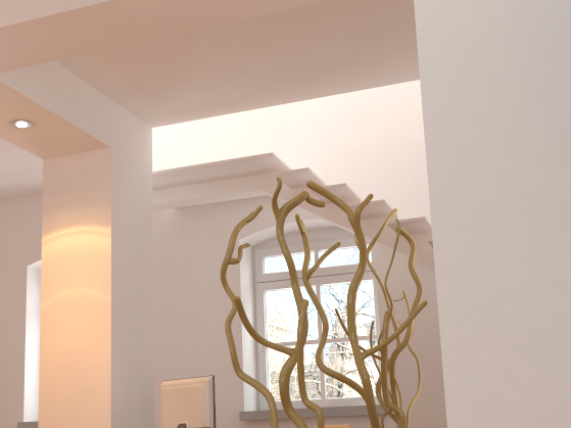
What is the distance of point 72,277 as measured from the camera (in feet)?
22.7

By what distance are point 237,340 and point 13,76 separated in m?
3.51

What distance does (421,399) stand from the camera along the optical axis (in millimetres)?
7721

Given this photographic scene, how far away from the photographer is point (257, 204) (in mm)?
8652

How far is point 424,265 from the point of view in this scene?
24.7ft

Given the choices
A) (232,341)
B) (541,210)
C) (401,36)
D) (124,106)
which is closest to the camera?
(541,210)

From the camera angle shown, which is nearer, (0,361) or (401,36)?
(401,36)

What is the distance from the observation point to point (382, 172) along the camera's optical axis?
8.32 m

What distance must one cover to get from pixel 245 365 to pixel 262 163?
6.44ft

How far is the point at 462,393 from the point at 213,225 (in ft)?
24.4

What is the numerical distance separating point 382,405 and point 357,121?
22.7 feet

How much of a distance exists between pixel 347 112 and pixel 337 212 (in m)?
1.32

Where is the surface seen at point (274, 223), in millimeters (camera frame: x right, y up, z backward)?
(-108, -88, -8554)

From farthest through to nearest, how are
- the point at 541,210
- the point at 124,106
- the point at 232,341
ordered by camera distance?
the point at 124,106 > the point at 232,341 > the point at 541,210

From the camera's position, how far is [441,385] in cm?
770

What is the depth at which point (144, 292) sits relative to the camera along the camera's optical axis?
7.28 meters

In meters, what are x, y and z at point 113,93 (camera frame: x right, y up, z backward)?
(-1.34, 0.94, -7.05)

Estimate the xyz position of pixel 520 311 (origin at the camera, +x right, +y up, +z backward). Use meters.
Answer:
(0.35, -0.15, -1.38)

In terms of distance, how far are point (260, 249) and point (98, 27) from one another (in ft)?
13.5

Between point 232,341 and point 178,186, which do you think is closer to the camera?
point 232,341

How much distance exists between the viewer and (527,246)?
1.40 metres

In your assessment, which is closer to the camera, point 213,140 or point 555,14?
point 555,14

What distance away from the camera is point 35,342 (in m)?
9.32
